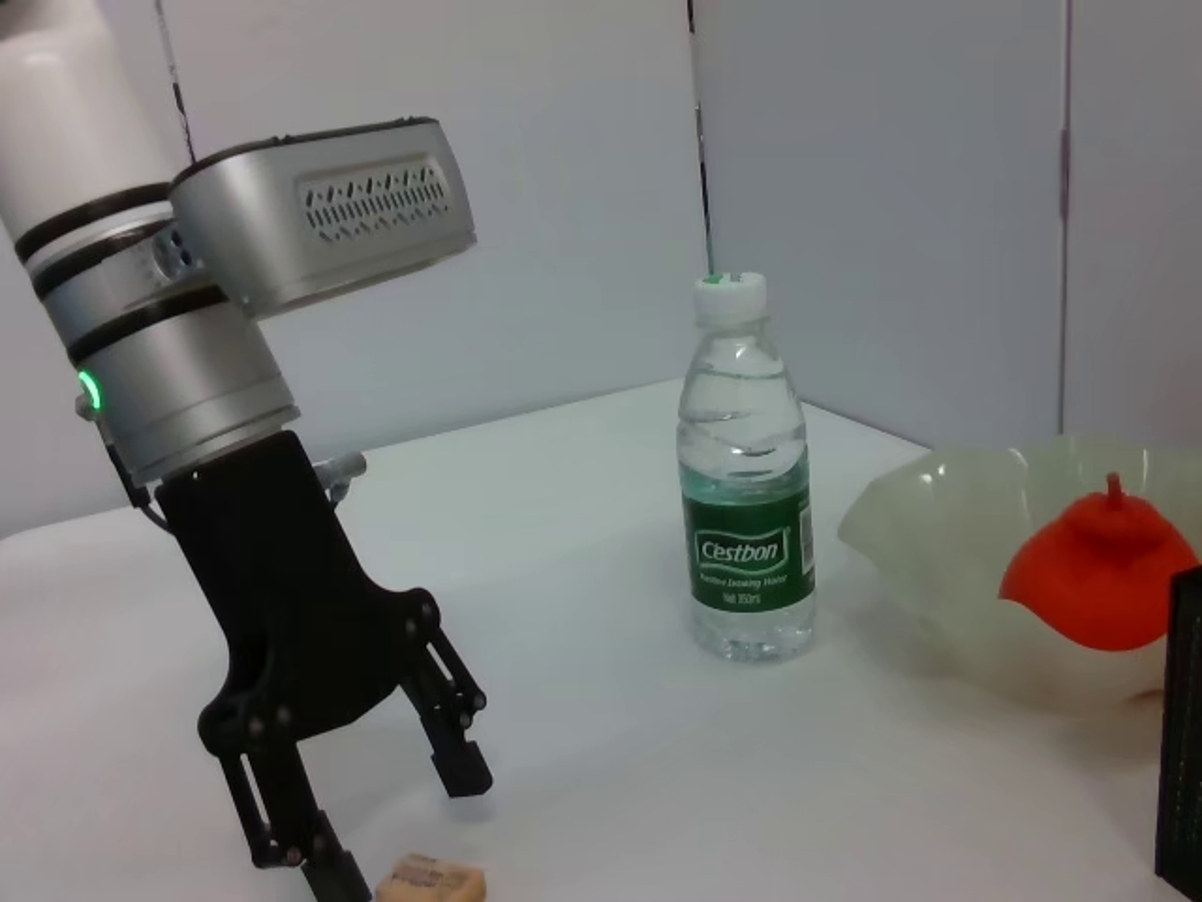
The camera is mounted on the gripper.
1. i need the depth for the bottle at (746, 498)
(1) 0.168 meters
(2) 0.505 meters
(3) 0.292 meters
2
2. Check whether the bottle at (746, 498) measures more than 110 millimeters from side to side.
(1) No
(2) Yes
1
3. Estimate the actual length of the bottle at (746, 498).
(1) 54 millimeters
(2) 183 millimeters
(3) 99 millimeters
2
